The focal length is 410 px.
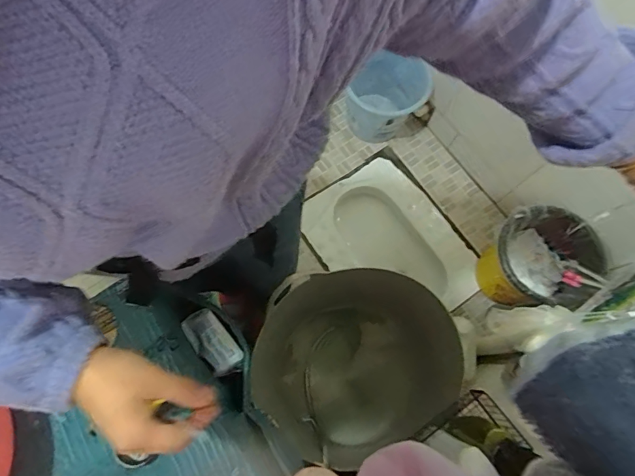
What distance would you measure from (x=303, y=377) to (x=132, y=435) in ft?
2.876

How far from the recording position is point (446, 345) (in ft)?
2.967

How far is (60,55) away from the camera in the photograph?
160mm

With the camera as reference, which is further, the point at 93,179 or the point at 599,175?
the point at 599,175

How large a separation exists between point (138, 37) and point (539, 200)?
1200mm

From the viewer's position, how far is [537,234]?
3.852 feet

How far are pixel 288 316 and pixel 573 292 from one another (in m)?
0.742

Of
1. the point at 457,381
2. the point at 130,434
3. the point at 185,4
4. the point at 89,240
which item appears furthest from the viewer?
the point at 457,381

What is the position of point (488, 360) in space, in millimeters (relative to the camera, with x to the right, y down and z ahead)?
(415, 298, 1034)

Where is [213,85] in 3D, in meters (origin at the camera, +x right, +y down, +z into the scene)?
(-0.046, -0.067, 0.180)

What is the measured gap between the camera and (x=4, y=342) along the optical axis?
28.4 centimetres

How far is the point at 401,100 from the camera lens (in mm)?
1372

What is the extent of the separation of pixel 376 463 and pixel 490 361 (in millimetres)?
806

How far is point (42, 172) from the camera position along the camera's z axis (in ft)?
0.597

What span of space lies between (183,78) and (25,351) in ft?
0.790

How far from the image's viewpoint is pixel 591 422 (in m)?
0.142

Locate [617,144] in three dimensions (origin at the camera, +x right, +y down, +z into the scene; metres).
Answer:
(0.265, -0.083, 0.379)

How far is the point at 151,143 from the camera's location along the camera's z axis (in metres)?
0.183

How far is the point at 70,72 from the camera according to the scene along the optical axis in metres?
0.162

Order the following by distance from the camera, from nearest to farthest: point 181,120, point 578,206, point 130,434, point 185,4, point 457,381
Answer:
point 185,4, point 181,120, point 130,434, point 457,381, point 578,206

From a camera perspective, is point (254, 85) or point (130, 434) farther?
point (130, 434)

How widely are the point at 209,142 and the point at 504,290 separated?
1075 mm

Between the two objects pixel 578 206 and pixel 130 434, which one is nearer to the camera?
pixel 130 434
